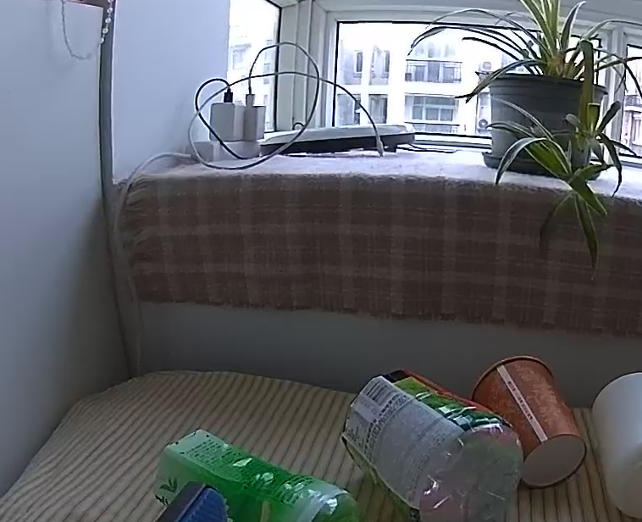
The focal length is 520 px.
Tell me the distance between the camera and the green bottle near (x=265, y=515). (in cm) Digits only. 23.4
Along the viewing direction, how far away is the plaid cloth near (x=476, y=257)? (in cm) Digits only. 44.6
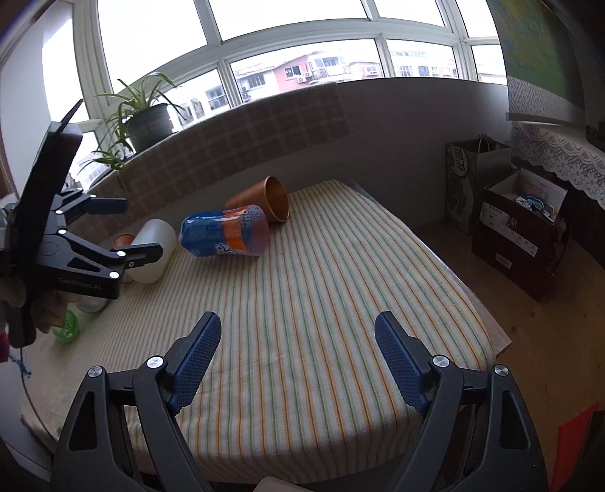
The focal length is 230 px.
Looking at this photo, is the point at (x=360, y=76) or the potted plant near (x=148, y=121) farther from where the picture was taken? point at (x=360, y=76)
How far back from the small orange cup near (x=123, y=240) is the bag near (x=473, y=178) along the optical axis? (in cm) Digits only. 8.2
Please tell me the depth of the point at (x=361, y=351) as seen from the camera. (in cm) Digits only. 15.8
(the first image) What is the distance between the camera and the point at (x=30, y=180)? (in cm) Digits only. 41.8
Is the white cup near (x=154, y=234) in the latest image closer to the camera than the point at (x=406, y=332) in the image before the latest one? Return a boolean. True
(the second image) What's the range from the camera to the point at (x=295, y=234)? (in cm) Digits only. 31.2
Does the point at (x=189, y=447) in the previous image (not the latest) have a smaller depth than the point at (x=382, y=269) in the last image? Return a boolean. False
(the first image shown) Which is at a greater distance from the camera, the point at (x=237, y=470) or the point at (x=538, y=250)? point at (x=538, y=250)
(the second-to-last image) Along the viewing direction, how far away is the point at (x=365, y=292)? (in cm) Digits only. 48.0
